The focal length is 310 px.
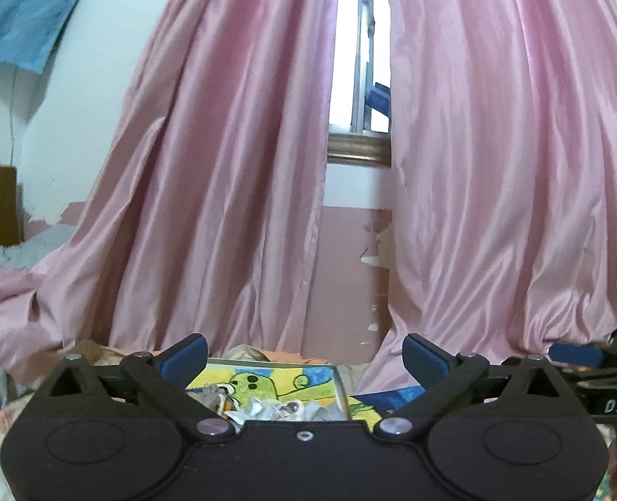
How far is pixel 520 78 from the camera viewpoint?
0.613m

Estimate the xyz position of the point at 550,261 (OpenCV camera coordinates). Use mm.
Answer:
(653, 22, 658)

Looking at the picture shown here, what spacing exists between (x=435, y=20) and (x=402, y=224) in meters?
0.608

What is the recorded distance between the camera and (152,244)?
0.630 m

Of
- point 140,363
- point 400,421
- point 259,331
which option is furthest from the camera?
point 259,331

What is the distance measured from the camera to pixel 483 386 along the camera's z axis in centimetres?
7.9

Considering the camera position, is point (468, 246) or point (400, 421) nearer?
point (400, 421)

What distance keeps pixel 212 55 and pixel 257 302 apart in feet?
2.210

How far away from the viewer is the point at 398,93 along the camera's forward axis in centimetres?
67.3

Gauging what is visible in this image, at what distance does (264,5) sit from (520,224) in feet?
3.068

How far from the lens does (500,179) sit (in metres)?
0.685

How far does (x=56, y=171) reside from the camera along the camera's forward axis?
96.6cm

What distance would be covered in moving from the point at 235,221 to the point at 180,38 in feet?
1.772

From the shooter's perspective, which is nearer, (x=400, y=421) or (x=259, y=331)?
(x=400, y=421)

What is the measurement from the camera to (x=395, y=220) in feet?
2.237

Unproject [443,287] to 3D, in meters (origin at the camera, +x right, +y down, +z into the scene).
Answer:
(0.336, 0.090, 0.724)

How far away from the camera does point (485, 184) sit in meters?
0.711
